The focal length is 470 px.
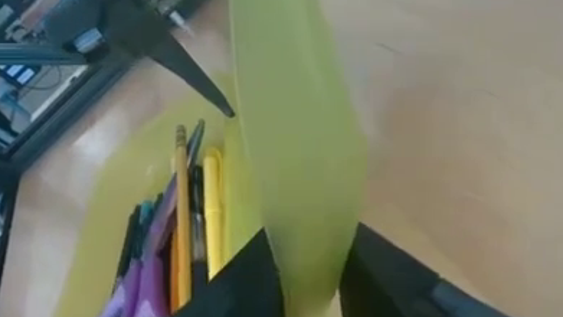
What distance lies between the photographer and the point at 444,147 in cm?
22.4

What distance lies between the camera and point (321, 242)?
92mm

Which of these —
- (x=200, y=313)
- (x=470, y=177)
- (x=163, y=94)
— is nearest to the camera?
(x=200, y=313)

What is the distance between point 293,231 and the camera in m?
0.091

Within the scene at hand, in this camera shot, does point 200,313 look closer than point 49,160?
Yes

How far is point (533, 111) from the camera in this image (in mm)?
206

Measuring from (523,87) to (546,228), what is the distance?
0.247ft

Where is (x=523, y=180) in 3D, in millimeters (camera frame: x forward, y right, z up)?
(190, 98, -9)

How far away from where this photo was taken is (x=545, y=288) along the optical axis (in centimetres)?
16.1

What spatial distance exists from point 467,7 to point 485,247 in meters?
0.157

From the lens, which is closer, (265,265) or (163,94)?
(265,265)

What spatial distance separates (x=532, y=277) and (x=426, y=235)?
4.5 centimetres

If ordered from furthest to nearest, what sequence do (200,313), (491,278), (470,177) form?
(470,177)
(491,278)
(200,313)

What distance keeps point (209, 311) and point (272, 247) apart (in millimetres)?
24

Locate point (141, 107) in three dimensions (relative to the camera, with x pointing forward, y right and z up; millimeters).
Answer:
(494, -148, 54)

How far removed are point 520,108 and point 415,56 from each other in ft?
0.263

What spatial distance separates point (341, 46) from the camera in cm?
33.0

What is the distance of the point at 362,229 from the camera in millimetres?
95

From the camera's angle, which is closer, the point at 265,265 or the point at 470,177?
the point at 265,265

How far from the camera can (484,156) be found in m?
0.207

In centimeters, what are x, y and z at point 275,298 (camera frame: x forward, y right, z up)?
(6.8, -0.1, -2.0)

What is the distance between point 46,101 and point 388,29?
0.506 meters

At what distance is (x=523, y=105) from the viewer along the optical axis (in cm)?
21.2
